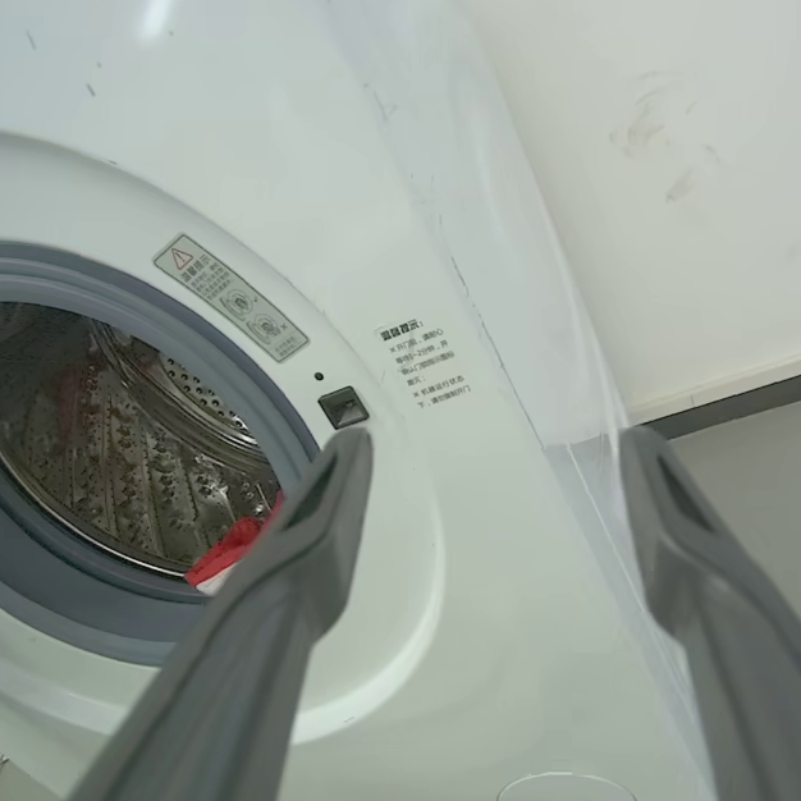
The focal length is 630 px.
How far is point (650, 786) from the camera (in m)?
0.500
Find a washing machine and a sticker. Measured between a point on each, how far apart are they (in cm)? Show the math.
Washing machine: at (111, 229), depth ≈ 32.0 cm
Sticker: at (186, 259), depth ≈ 32.4 cm
Offset in the image plane ≈ 3.9 cm
Depth offset = 32.4 − 32.0 = 0.4 cm
Total distance = √(offset in the image plane² + depth offset²) = √(3.9² + 0.4²) = 3.9 cm
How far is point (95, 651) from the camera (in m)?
0.507
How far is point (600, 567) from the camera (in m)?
0.383
